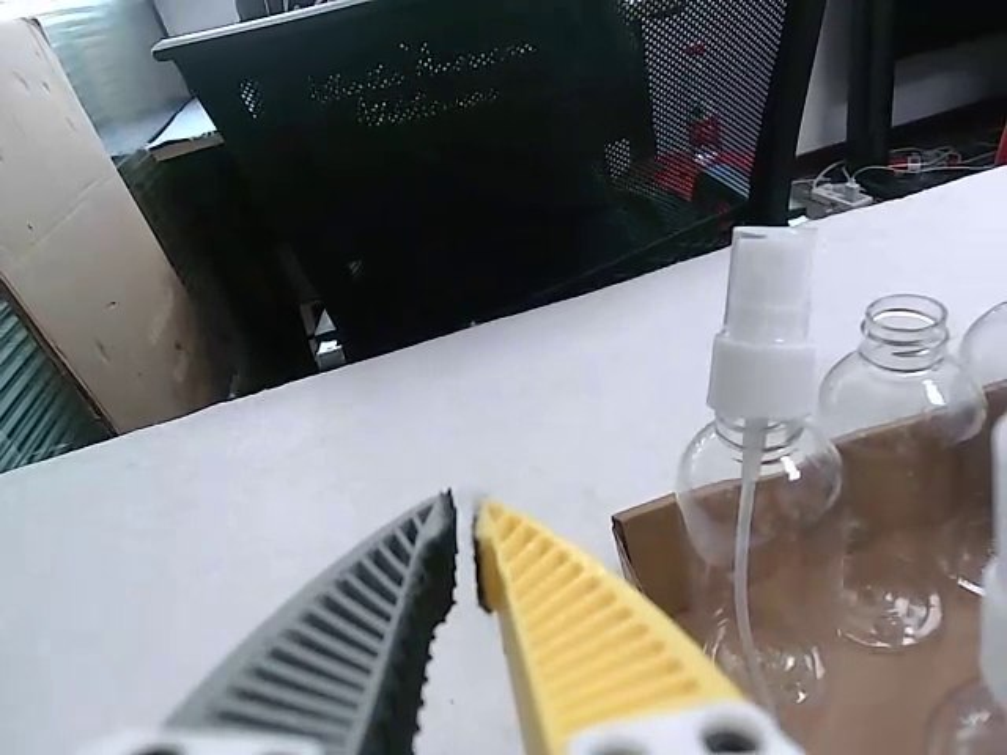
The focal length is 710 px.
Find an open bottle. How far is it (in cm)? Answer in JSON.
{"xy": [902, 474], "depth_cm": 20.4}
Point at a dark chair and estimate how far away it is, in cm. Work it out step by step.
Location: (472, 172)
Opposite edges: (257, 200), (771, 85)
Apparent size = √((771 − 257)² + (200 − 85)²) = 527 px
True size ≈ 44.2 cm
Distance from the camera = focal length × true size / apparent size = 710 × 44.2 / 527 = 59.5 cm
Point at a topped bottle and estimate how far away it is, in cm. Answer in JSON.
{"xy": [759, 474], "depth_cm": 17.5}
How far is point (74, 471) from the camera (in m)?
0.451
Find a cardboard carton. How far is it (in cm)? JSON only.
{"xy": [62, 252], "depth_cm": 107.6}
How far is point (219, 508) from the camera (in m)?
0.381
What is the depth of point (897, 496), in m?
0.218
